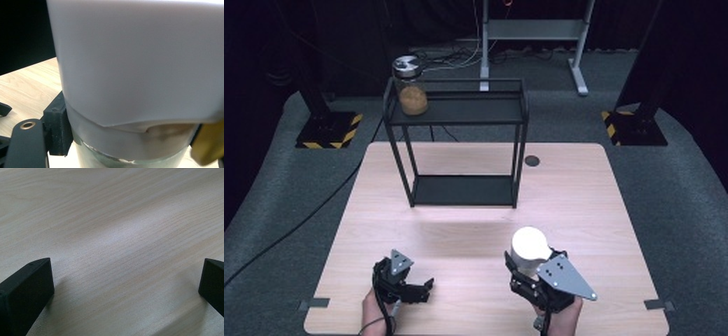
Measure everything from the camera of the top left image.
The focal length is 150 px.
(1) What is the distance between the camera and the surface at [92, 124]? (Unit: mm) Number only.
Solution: 62
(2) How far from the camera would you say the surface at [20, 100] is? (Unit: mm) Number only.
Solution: 344
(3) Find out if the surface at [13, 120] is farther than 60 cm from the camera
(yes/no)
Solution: No.
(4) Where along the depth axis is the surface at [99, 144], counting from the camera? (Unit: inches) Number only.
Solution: 2.6
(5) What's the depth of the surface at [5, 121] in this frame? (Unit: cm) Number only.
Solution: 28.6
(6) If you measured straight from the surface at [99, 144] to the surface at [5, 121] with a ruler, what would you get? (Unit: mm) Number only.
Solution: 298
